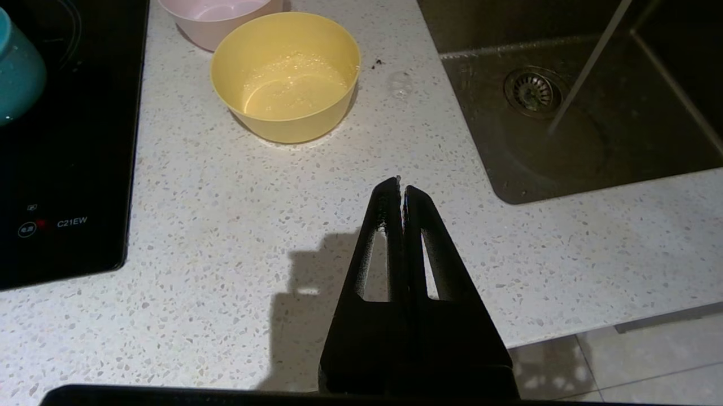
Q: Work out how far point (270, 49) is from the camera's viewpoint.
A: 33.4 centimeters
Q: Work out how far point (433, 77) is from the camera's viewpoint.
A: 35.0 centimeters
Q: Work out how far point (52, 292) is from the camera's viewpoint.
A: 25.8 centimeters
